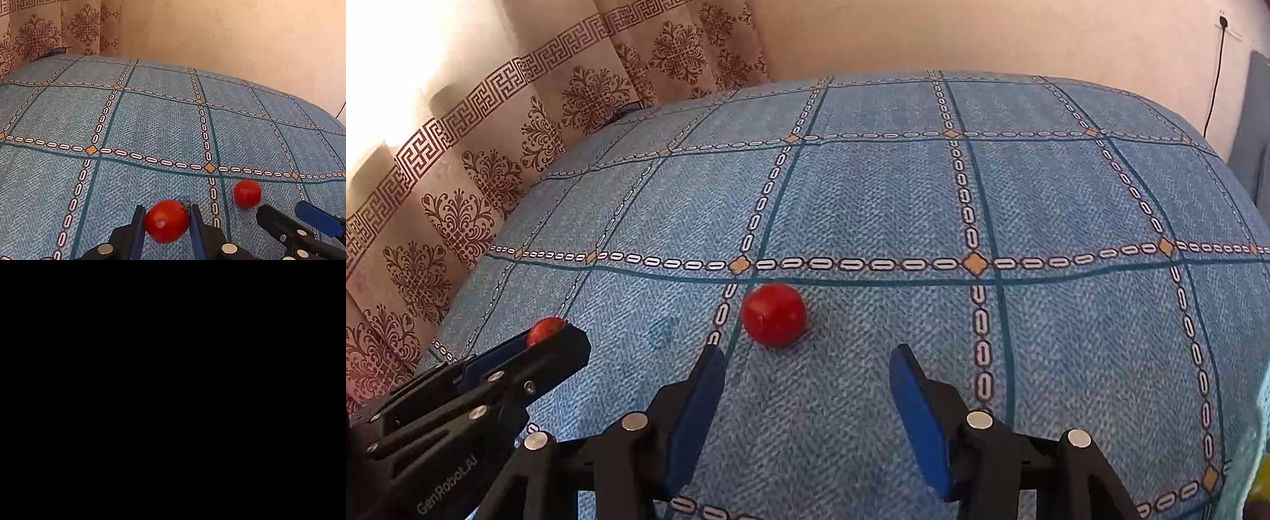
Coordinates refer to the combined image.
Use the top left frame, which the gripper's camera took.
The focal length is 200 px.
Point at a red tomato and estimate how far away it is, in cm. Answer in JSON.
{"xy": [167, 221], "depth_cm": 10.8}
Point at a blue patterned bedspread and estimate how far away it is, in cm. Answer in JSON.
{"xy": [46, 179], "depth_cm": 16.4}
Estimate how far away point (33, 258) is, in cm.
11.5
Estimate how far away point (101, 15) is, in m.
0.724
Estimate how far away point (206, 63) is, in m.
0.951
